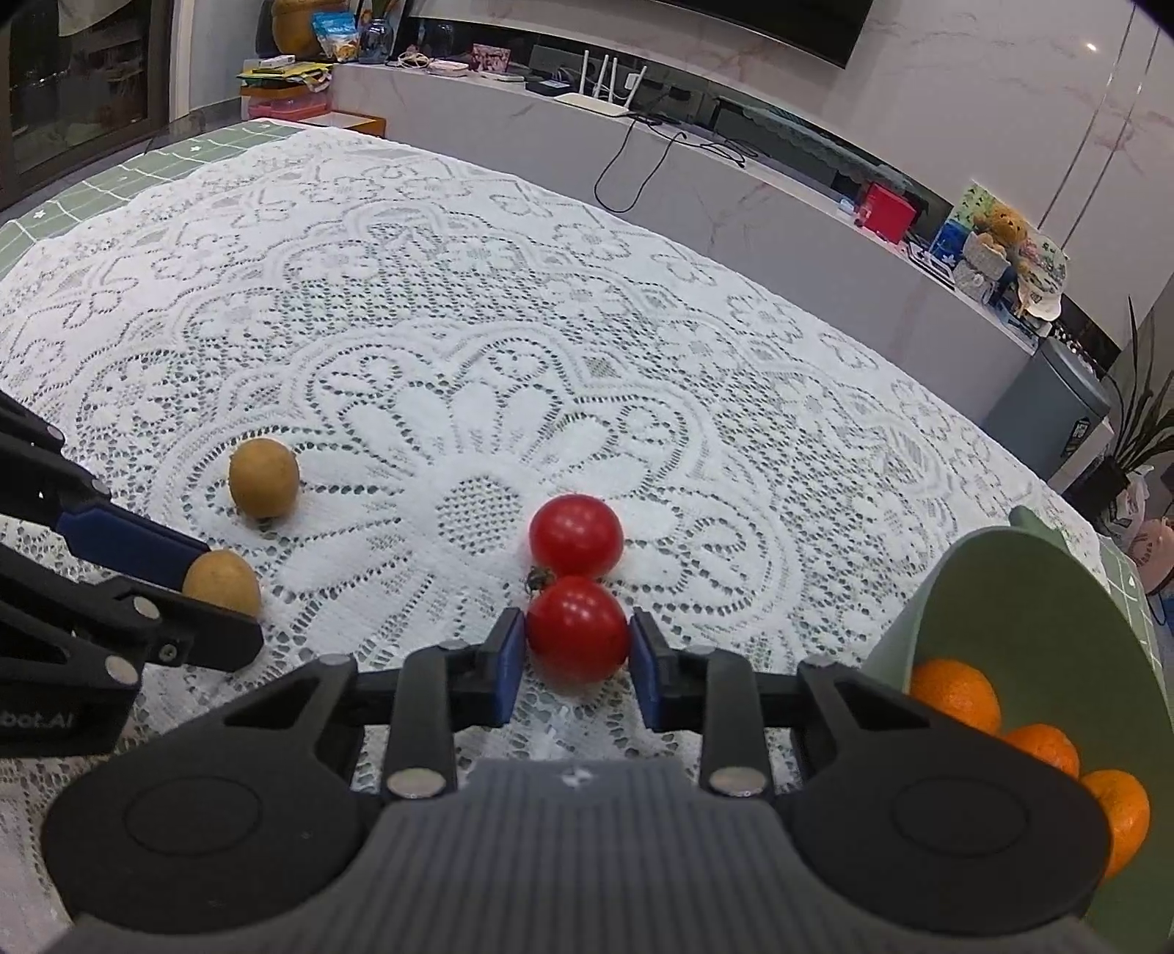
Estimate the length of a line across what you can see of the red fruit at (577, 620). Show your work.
Actual span ≈ 2.8 cm
Endpoints: (577, 577), (577, 682)
Span in the image = 682 - 577 = 105 px
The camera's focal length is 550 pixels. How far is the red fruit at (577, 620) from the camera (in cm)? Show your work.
Distance = focal length × actual span / span in the image = 550 × 2.8 / 105 = 14.7 cm
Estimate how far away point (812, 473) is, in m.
0.265
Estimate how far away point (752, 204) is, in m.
1.219
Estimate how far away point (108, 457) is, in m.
0.166
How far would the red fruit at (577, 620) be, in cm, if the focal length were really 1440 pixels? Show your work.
Distance = focal length × actual span / span in the image = 1440 × 2.8 / 105 = 38.4 cm
